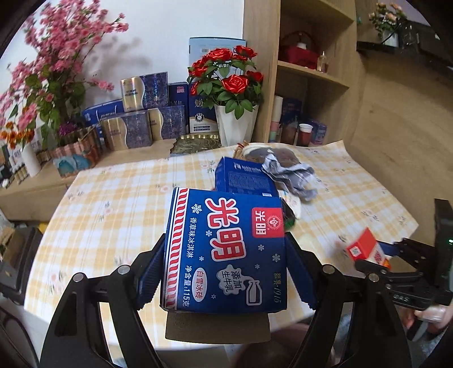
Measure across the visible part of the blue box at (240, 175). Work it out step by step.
Physical span ~ 12.8 cm
Edge pixels: (215, 173), (271, 179)
Span in pixels = sqrt((271 - 215)**2 + (179 - 173)**2) = 56 px
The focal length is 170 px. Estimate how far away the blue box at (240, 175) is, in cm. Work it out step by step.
Depth = focal length * physical span / span in pixels = 170 * 12.8 / 56 = 38.9 cm
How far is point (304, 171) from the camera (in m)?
0.380
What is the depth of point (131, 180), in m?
0.468
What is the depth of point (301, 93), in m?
0.865
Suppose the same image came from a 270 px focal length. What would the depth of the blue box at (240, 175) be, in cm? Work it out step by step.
Depth = focal length * physical span / span in pixels = 270 * 12.8 / 56 = 61.7 cm
